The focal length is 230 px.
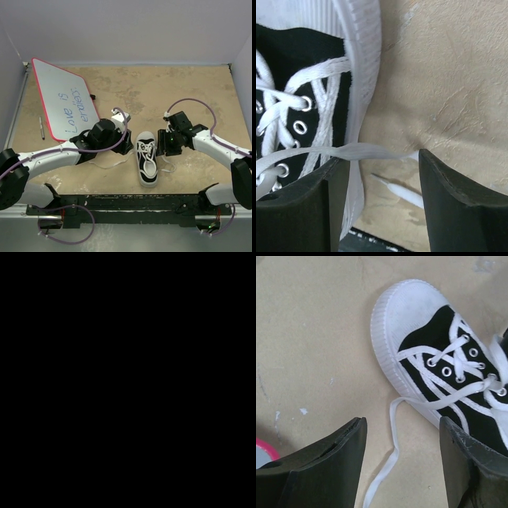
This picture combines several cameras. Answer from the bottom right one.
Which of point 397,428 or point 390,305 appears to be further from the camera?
point 397,428

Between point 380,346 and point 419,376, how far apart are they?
4.5cm

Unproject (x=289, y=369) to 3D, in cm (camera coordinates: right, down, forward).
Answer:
(-8.4, -1.1, 22.1)

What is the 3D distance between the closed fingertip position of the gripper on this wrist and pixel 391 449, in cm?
9.5

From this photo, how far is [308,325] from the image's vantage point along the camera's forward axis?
0.227m

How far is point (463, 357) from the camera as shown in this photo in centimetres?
19.7

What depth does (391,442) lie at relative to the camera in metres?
0.233

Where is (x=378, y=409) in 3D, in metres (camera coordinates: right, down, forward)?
(-0.003, 0.028, 0.233)

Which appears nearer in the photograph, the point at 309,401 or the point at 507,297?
the point at 309,401

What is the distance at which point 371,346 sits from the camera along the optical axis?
23.7 cm

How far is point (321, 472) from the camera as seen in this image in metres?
0.078

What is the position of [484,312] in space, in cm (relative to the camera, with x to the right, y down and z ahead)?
(12.8, -8.7, 26.7)

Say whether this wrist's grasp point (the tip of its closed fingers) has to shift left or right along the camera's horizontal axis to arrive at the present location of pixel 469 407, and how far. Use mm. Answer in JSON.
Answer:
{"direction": "right", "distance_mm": 64}

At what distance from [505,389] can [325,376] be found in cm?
16.7

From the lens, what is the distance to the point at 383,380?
236 mm

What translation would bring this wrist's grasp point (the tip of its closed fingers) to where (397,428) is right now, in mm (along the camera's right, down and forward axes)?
(3, 22, 88)

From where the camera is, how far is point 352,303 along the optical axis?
0.236 m

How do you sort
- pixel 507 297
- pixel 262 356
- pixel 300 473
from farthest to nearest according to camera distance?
pixel 507 297, pixel 262 356, pixel 300 473

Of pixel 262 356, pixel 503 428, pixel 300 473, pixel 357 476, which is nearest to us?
pixel 300 473

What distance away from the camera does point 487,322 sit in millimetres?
266

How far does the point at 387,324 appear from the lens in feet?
0.666

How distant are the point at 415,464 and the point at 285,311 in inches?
7.77

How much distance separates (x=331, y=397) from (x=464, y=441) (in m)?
0.156

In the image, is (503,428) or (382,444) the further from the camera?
(382,444)

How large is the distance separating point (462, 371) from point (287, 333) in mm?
165

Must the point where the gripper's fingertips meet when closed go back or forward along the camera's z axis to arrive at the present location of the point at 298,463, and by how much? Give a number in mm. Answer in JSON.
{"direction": "back", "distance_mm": 69}
